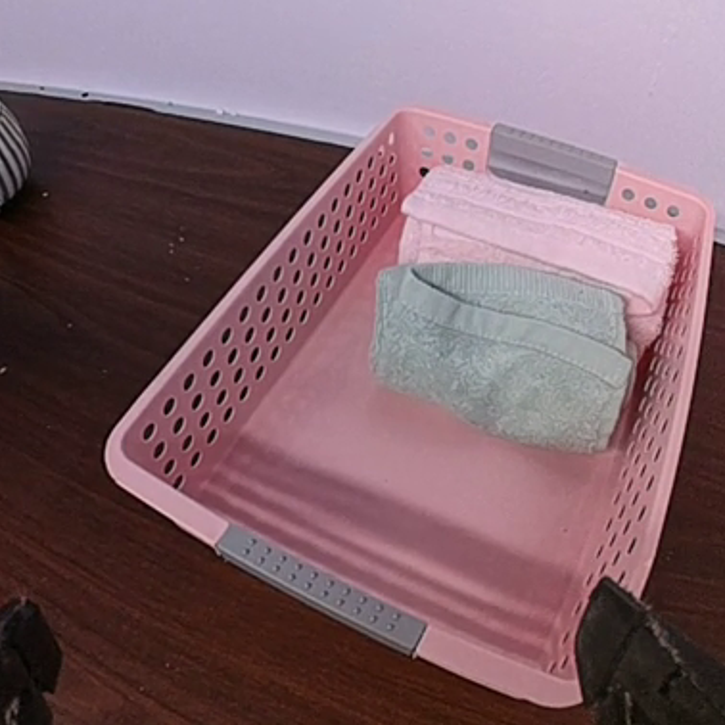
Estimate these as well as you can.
**After the wrist spins the camera 180 degrees about its viewing axis, where does the towel at (514, 348) appear, right or left?**
left

**Which side of centre, right or left, is the only one the towel at (514, 348) is absent from?**
left

